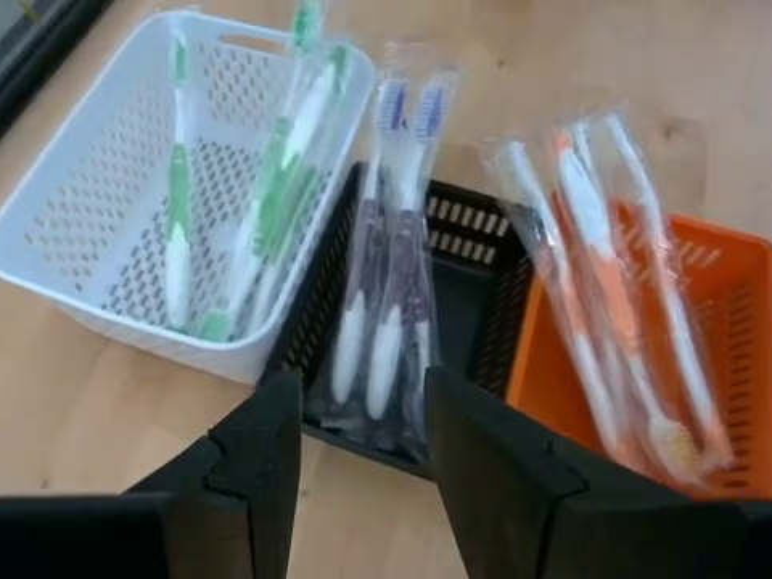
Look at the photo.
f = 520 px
Robot, how far forward along the gripper's axis is the toothbrush seen at (365,246) from your fingertips?
A) 1463 mm B) 168 mm C) 345 mm D) 711 mm
Answer:
B
Robot, how far forward along the gripper's axis is the orange tray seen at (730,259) from your fingertips?
A) 240 mm B) 167 mm
Answer:
B
Please say whether the toothbrush seen at (365,246) lies to the right of the robot's hand.
A) Yes B) No
Answer:
A
